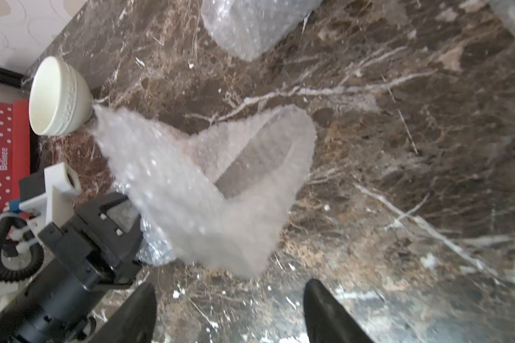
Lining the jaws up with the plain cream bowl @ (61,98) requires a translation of 24.2 centimeters to the left and 2.0 centimeters up.
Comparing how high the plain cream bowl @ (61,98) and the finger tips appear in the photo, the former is higher.
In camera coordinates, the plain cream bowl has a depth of 32.6 centimeters.
